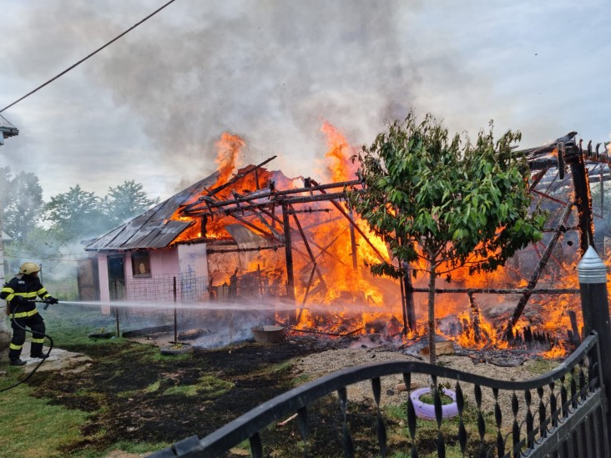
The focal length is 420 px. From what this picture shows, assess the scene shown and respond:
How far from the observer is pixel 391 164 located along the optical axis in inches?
234

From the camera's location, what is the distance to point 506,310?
12.0 meters

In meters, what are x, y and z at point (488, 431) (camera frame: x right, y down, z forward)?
(2.30, 2.55, 5.25)

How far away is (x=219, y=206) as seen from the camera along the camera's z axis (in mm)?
13695

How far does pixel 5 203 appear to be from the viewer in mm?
52291

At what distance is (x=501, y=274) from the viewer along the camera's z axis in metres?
15.3

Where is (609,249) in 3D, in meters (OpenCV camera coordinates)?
(12.20, 0.84, 16.81)

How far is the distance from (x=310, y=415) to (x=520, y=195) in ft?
14.0

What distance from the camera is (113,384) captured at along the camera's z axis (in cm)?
824

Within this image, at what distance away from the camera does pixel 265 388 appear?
751 centimetres

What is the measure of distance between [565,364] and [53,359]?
11.0 metres

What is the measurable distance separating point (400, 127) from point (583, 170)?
409cm

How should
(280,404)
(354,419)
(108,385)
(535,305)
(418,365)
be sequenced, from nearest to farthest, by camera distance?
(280,404) < (418,365) < (354,419) < (108,385) < (535,305)

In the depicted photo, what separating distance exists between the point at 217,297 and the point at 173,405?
803cm

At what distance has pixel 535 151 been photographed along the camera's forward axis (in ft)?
26.1

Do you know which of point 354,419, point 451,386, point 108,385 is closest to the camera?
point 354,419

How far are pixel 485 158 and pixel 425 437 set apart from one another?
12.1ft

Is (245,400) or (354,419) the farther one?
(245,400)

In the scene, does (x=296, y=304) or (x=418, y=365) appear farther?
(x=296, y=304)

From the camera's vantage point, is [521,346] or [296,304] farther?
[296,304]

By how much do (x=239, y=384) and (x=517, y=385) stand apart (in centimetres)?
648

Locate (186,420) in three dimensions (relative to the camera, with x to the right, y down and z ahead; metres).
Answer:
(-1.77, 2.84, 6.15)

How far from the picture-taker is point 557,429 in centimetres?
250
